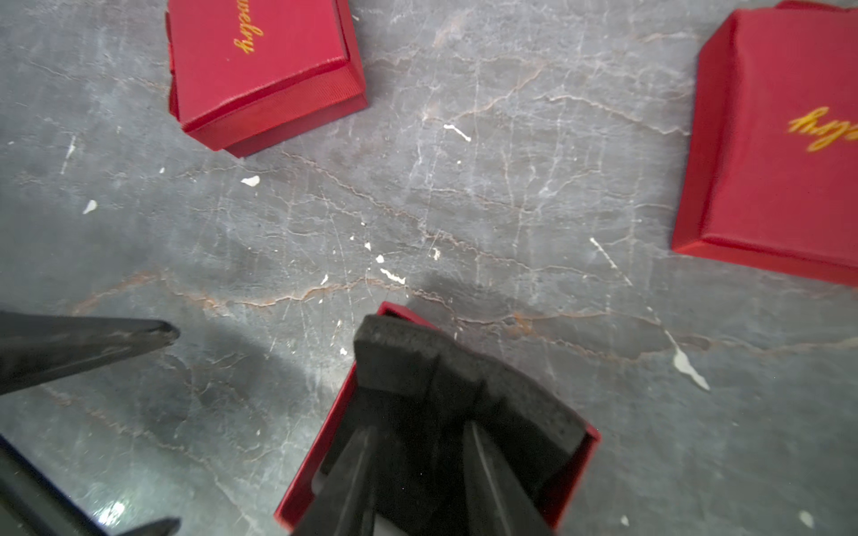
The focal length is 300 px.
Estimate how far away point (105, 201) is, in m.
0.188
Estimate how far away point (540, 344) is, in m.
0.128
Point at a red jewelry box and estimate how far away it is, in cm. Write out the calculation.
Position in the image: (266, 69)
Edges: (173, 78), (364, 78)
Apparent size = 364 - 173 = 191 px
Actual size ≈ 9.1 cm
Depth = focal length * actual size / apparent size = 300 * 9.1 / 191 = 14.3 cm
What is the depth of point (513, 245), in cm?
13.6
